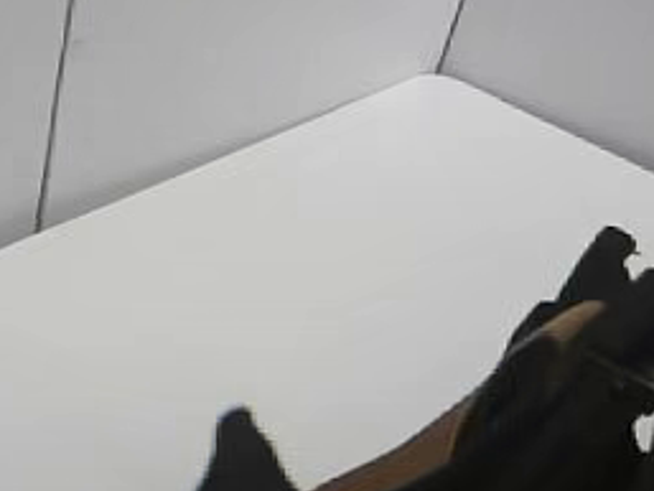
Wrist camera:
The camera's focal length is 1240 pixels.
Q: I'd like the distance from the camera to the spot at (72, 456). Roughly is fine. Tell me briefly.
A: The spot at (72, 456) sits about 480mm away.
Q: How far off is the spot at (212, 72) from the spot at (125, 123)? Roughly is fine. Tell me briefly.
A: It's about 67mm.
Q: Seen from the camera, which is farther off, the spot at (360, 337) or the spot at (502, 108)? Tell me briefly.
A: The spot at (502, 108) is further.
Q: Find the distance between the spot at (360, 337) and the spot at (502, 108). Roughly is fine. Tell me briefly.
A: Roughly 326mm.
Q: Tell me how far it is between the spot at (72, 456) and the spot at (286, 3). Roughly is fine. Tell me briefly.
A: I get 329mm.
